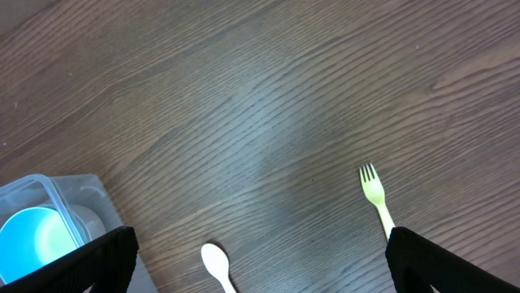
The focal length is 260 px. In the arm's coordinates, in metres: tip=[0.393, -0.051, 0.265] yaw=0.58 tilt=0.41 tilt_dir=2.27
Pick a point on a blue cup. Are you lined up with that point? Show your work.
Blue cup: pixel (36, 241)
Spot straight below the gripper: (268, 167)
Error right in the image ≈ -0.327 m
Error up in the image ≈ -0.106 m
Image right, in the arm's axes = (cos(yaw), sin(yaw)) = (cos(0.58), sin(0.58)) = (0.836, 0.548)
Image up, in the arm's axes = (-sin(yaw), cos(yaw)) = (-0.548, 0.836)
Move = error right * image right + error up * image up = -0.327 * (0.836, 0.548) + (-0.106) * (-0.548, 0.836) = (-0.215, -0.268) m
Goal = tip + move = (0.393, -0.051) + (-0.215, -0.268) = (0.178, -0.319) m
Distance to move = sqrt((-0.215)^2 + (-0.268)^2) = 0.344 m
Lined up (within 0.02 m)? 0.344 >= 0.02, so no
